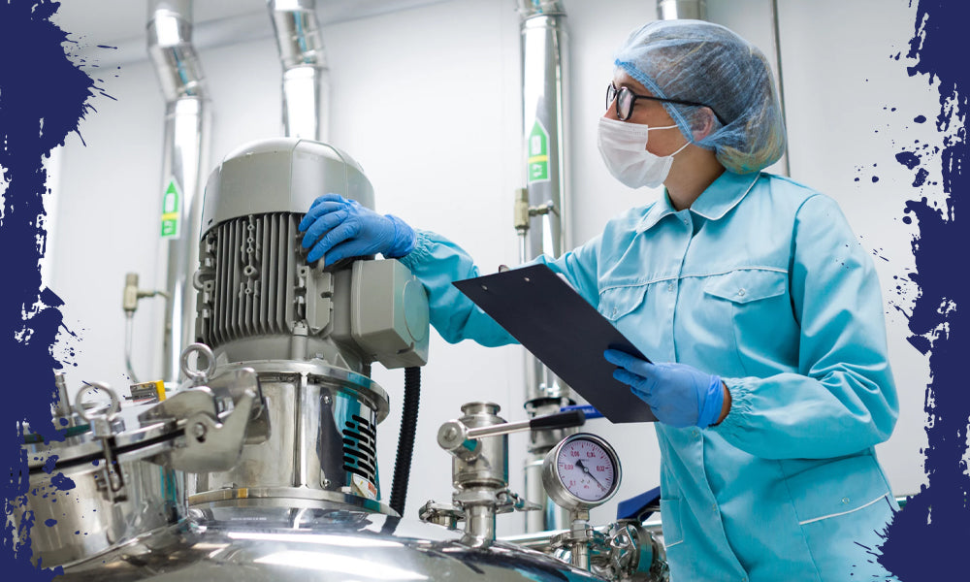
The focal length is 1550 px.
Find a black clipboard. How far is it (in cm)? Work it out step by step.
Position in the image: (561, 335)
Endpoints: (487, 274), (654, 420)
Span in the image = √((654 − 487)² + (420 − 274)²) = 222 px
Actual span ≈ 26.4 cm
Depth = focal length × actual span ÷ span in the image = 1550 × 26.4 ÷ 222 = 184.3 cm
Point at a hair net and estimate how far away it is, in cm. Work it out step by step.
Position in the image: (710, 84)
Endpoints: (644, 26), (782, 152)
Span in the image = √((782 − 644)² + (152 − 26)²) = 187 px
Actual span ≈ 25.9 cm
Depth = focal length × actual span ÷ span in the image = 1550 × 25.9 ÷ 187 = 214.7 cm
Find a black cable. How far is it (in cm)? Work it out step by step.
Position in the image: (405, 438)
Endpoints: (398, 514), (415, 367)
Span in the image = √((415 − 398)² + (514 − 367)²) = 148 px
Actual span ≈ 20.5 cm
Depth = focal length × actual span ÷ span in the image = 1550 × 20.5 ÷ 148 = 214.7 cm
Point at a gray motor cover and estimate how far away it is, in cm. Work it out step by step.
Position in the image: (281, 178)
Endpoints: (206, 190), (361, 169)
Span in the image = √((361 − 206)² + (190 − 169)²) = 156 px
Actual span ≈ 20.8 cm
Depth = focal length × actual span ÷ span in the image = 1550 × 20.8 ÷ 156 = 206.7 cm
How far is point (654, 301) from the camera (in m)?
2.096
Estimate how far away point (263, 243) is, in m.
2.005
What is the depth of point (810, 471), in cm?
193.1
